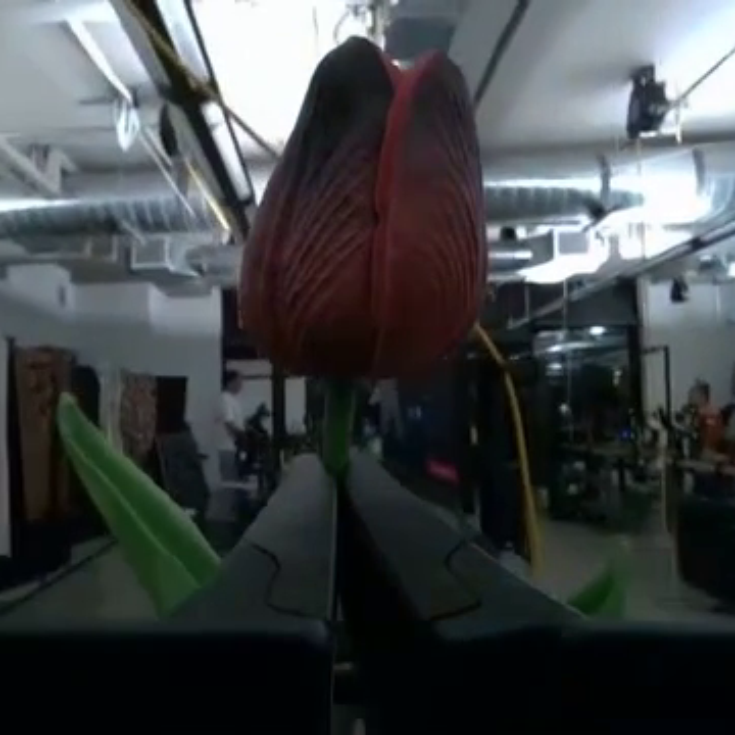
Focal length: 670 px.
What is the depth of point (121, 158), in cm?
437.8
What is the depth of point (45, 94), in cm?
367.7
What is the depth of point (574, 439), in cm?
545.4
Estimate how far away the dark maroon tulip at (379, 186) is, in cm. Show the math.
Real span ≈ 4.7 cm
Edge pixels: (341, 379), (404, 67)
Span in pixels = √((404 − 341)² + (379 − 67)²) = 318 px
Depth = focal length × real span / span in pixels = 670 × 4.7 / 318 = 9.9 cm
